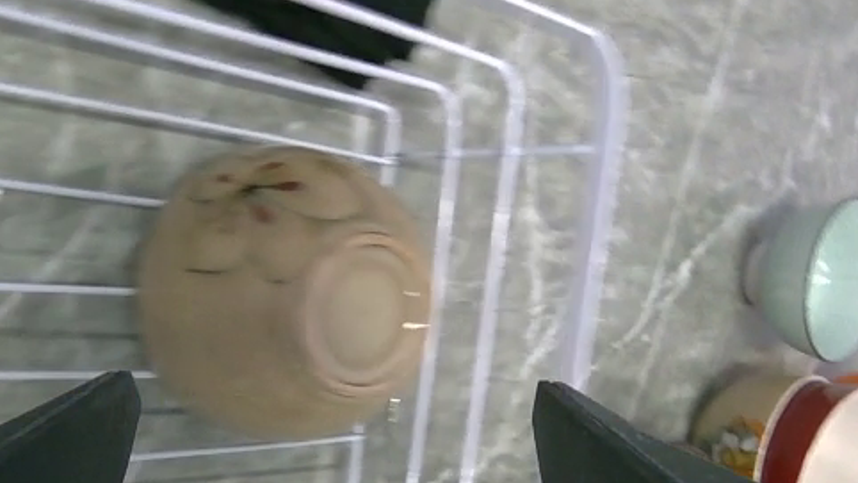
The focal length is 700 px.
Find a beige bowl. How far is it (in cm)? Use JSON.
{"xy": [285, 278], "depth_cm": 21.8}
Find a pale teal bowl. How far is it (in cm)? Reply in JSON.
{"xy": [796, 291], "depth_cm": 44.2}
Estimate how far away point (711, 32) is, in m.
0.438
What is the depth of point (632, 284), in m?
0.430
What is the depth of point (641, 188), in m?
0.421
